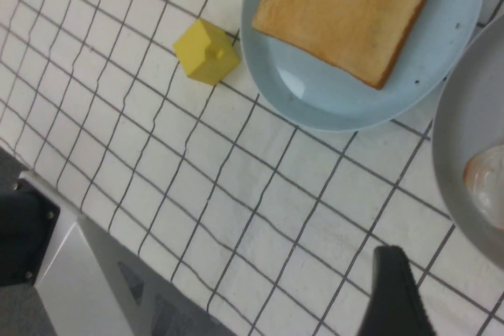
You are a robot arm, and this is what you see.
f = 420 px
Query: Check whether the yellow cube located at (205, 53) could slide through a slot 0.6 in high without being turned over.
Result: no
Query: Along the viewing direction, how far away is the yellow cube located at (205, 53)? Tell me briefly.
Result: 13.8 in or so.
